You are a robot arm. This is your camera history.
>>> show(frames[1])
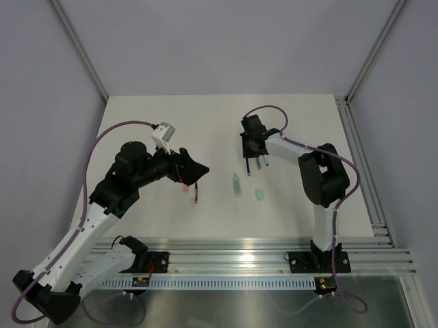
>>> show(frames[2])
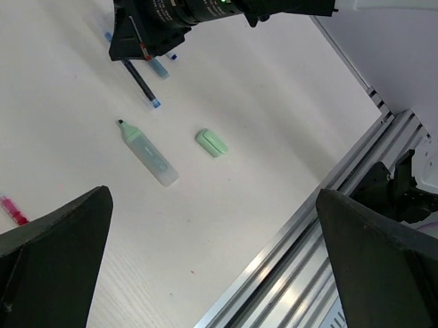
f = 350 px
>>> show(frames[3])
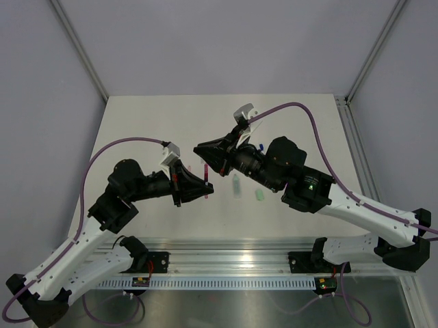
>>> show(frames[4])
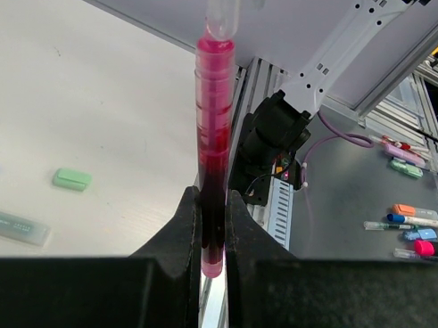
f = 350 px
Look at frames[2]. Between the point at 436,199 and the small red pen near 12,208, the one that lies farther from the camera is the point at 436,199.
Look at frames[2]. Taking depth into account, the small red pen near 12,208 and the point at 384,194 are 51 centimetres apart.
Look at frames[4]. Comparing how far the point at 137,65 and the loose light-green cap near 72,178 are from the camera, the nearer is the loose light-green cap near 72,178.
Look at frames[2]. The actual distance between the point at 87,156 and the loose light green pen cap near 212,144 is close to 16 centimetres.
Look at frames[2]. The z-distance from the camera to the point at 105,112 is 44 centimetres.
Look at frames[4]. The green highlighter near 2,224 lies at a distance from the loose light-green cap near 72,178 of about 9 centimetres.
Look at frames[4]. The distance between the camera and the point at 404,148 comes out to 82 centimetres.
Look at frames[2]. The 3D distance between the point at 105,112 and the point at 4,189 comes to 14 centimetres.
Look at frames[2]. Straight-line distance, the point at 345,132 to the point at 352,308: 57 centimetres.
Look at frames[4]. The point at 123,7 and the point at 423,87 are 96 centimetres apart.
